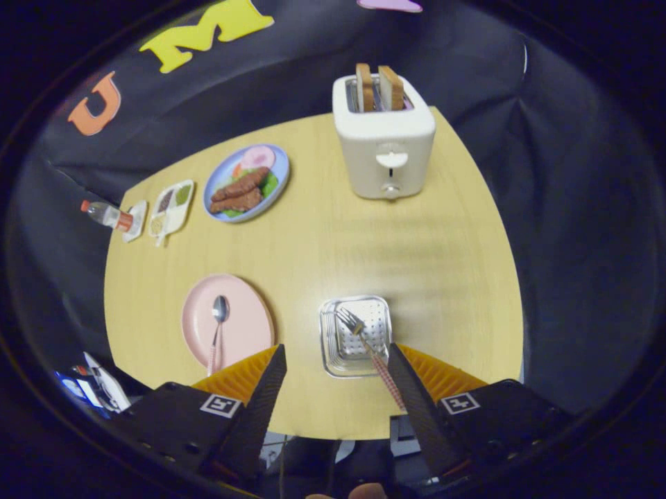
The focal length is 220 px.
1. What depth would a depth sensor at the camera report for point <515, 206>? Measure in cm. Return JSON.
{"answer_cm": 56.9}
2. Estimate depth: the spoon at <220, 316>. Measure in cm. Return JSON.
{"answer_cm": 33.8}
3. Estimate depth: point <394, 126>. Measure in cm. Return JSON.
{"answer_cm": 20.5}
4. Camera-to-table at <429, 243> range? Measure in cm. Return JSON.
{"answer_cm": 32.8}
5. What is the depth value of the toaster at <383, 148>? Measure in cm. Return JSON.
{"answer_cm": 22.7}
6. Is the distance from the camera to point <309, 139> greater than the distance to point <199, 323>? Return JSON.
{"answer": true}
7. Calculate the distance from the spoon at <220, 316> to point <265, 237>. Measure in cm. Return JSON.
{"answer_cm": 18.2}
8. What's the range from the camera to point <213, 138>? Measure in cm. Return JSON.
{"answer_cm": 56.7}
